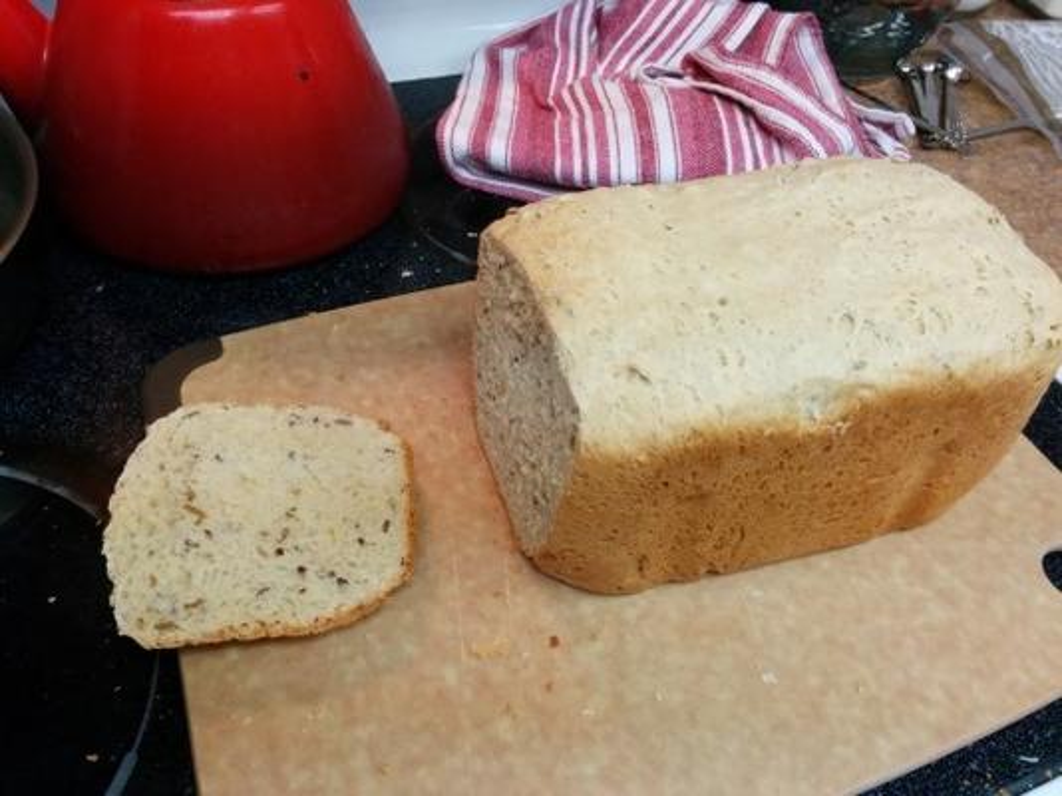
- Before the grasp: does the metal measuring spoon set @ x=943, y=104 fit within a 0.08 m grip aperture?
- yes
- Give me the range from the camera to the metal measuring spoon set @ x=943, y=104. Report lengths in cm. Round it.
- 111 cm
